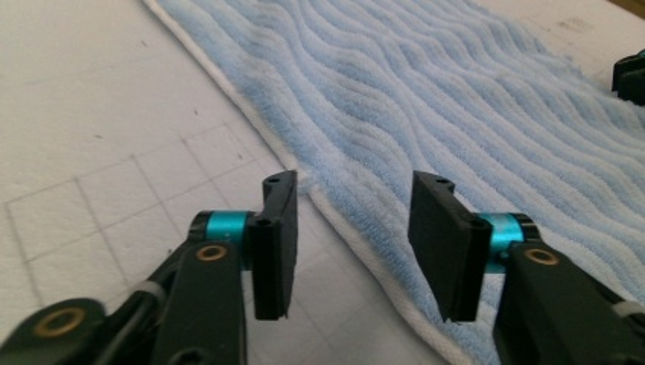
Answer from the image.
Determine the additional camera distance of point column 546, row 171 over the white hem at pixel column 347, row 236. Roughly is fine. ~2 in
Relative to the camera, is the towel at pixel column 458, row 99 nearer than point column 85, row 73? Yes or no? no
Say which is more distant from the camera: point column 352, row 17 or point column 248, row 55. point column 352, row 17
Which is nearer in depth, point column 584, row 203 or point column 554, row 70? point column 584, row 203
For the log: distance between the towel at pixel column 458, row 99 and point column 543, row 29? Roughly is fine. ~8 in
